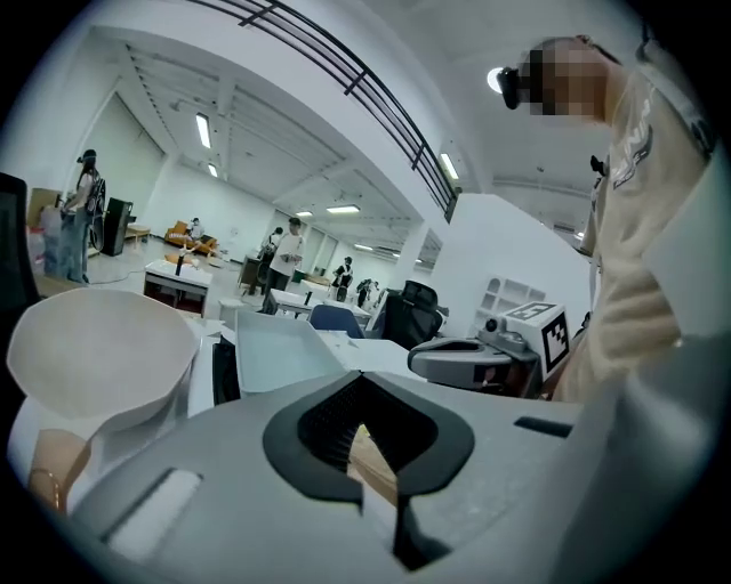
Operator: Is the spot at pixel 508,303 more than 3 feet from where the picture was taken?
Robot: Yes.
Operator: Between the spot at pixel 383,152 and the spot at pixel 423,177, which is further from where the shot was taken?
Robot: The spot at pixel 423,177.
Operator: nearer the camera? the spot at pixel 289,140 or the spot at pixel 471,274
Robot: The spot at pixel 289,140.
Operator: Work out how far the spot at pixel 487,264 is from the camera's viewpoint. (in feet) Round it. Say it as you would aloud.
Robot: Nine feet.
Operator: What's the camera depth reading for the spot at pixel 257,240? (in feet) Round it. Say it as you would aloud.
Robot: Sixteen feet.
